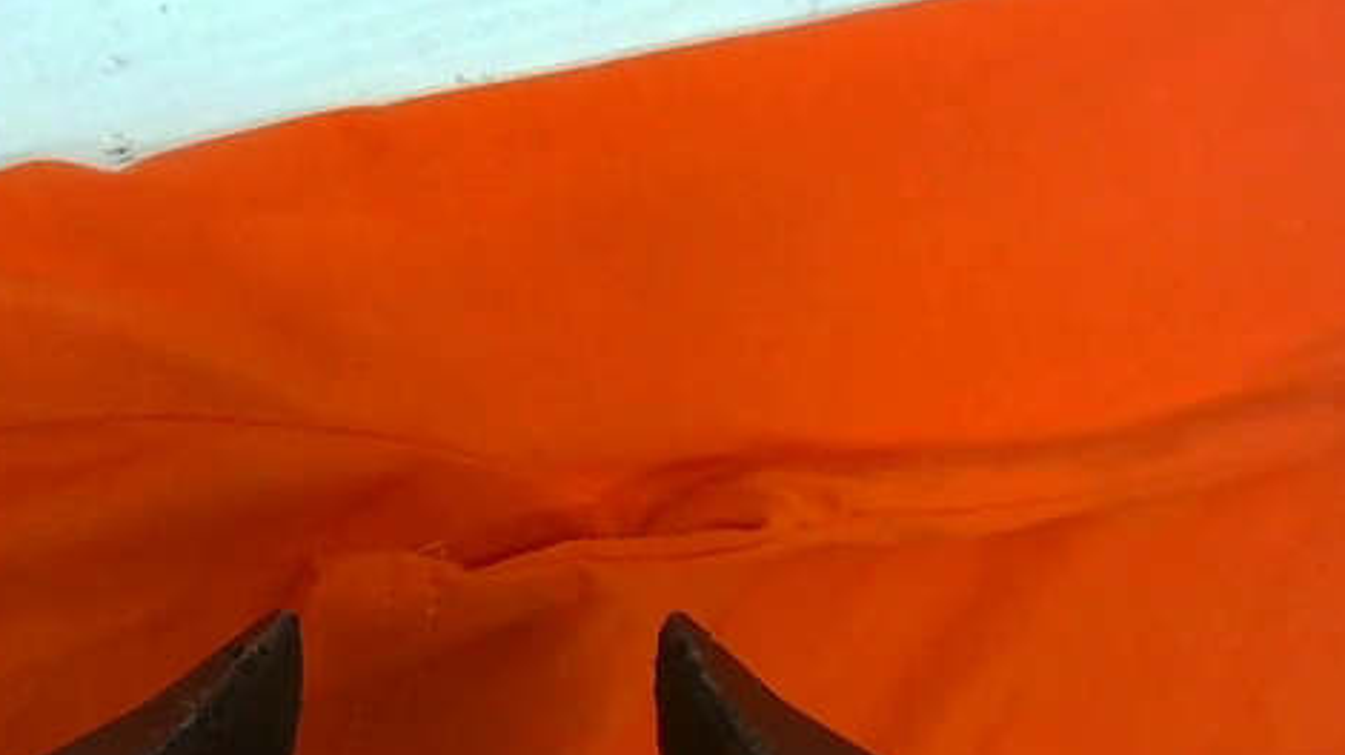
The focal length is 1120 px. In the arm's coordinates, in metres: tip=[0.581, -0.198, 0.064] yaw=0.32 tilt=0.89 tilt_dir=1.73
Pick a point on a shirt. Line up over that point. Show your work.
Shirt: at (796, 356)
Going straight down, the gripper lands at: (429, 656)
Offset right in the image ≈ 0.065 m
Offset up in the image ≈ 0.052 m
Image right, in the arm's axes = (cos(yaw), sin(yaw)) = (cos(0.32), sin(0.32)) = (0.949, 0.315)
Image up, in the arm's axes = (-sin(yaw), cos(yaw)) = (-0.315, 0.949)
Move = offset right × image right + offset up × image up = 0.065 × (0.949, 0.315) + 0.052 × (-0.315, 0.949) = (0.045, 0.070) m
Goal = tip + move = (0.581, -0.198) + (0.045, 0.070) = (0.626, -0.128) m
Length of the move = √(0.045² + 0.070²) = 0.083 m
Lined up already (within 0.02 m)? 0.083 ≥ 0.02, so no
